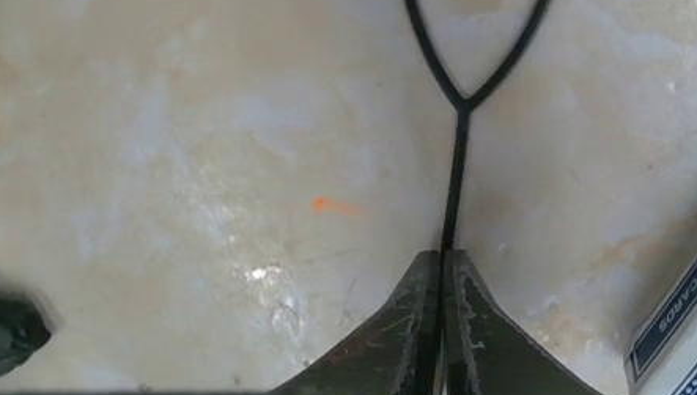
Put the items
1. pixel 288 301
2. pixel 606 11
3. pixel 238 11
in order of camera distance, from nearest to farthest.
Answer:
pixel 606 11
pixel 238 11
pixel 288 301

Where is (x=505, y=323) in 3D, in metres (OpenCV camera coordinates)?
(0.024, 0.019, 0.100)

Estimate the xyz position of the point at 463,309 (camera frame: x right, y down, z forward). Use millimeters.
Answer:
(18, 18, 107)

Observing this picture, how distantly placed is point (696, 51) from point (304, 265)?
9.6cm

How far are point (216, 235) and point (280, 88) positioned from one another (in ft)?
0.128

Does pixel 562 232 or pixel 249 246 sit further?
pixel 249 246

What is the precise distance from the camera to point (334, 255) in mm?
158

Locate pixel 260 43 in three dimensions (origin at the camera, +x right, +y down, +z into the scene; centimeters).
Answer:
(-1.8, -3.2, 14.6)

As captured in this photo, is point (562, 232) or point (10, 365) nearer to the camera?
point (562, 232)

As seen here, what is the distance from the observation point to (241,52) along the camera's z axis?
0.148 m

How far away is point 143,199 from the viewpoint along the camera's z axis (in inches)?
6.56

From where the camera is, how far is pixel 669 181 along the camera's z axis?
13.1 cm

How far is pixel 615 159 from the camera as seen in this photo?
0.434ft

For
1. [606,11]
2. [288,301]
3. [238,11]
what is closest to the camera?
[606,11]

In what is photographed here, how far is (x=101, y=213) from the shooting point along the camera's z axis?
0.562 ft

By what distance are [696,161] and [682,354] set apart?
3.8cm

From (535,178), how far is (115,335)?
4.42 inches

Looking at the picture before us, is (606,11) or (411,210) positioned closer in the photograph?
(606,11)

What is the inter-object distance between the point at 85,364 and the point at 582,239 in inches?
5.11

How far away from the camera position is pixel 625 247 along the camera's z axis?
138 millimetres

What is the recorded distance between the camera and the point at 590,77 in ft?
0.422

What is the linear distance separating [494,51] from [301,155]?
4.8cm

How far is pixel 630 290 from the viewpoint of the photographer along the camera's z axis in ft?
0.461
